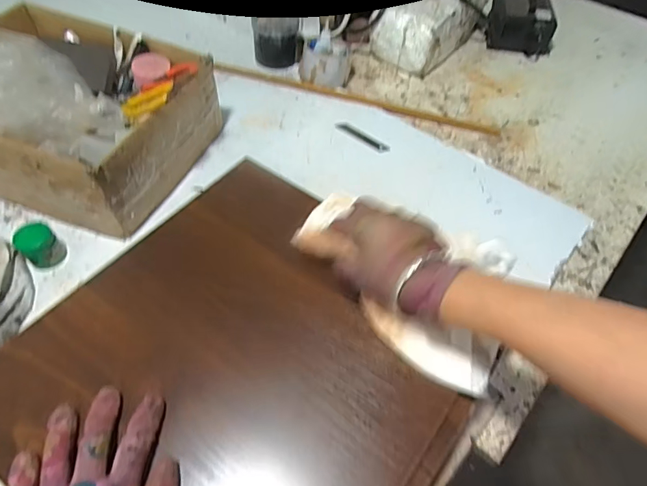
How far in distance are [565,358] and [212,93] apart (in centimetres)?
54.4

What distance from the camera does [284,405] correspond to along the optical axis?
0.373 meters

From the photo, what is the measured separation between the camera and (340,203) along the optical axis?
458 mm

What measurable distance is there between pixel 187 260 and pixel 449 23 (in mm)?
644

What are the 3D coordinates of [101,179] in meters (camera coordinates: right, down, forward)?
(-0.236, -0.068, 0.472)

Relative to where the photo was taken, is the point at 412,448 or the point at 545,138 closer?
the point at 412,448

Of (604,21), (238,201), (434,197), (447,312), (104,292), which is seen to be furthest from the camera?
(604,21)

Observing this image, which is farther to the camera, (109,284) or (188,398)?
(109,284)

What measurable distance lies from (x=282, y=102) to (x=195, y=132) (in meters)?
0.191

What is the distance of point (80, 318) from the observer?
1.361ft

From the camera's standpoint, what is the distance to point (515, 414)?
46.0 centimetres

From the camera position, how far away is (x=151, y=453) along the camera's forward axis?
34.1 centimetres

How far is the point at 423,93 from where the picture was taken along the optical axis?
806 mm

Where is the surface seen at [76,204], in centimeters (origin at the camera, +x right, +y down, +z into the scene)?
(-29.3, -4.6, 52.6)

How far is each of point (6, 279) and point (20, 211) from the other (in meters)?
0.130

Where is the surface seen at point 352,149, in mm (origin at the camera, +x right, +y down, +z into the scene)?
(45, -146, 688)

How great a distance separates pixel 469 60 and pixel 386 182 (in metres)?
0.415

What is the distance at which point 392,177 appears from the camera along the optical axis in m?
0.651

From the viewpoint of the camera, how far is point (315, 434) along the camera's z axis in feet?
1.181

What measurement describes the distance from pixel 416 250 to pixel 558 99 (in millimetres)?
619

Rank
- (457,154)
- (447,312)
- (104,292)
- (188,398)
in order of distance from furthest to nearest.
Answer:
(457,154) > (104,292) > (188,398) > (447,312)

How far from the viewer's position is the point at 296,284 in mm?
444

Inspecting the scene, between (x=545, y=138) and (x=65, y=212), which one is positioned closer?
(x=65, y=212)
